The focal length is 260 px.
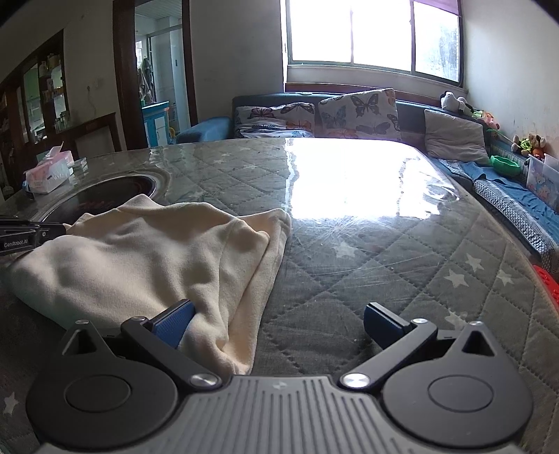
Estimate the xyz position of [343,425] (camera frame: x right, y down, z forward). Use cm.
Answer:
(1.4, 3.9, 4.4)

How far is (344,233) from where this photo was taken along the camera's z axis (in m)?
0.24

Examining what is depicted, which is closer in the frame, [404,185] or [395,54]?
[404,185]

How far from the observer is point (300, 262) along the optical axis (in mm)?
210

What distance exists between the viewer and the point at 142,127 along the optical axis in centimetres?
235.1

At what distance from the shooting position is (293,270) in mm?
203

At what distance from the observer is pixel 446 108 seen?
1.70 meters

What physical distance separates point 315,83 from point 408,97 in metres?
0.93

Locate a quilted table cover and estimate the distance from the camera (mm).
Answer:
(384, 279), 188 mm

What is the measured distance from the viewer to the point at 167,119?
3.31 m

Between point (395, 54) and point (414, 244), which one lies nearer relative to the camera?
point (414, 244)

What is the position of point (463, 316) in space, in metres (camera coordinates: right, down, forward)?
(0.133, 0.054, 0.149)

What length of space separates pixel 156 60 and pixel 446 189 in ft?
15.68

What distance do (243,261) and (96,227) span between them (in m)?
0.19

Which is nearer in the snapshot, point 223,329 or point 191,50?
point 223,329

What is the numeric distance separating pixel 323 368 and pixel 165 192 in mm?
323

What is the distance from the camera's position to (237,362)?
0.418 feet

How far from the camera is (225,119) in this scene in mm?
1780
